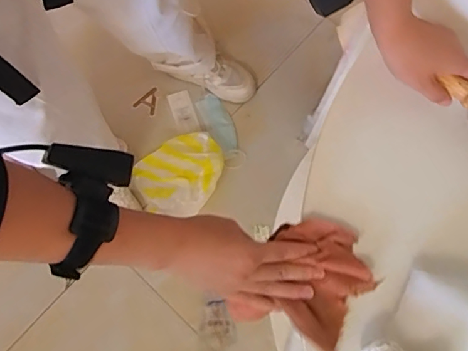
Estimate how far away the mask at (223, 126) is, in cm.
113.9
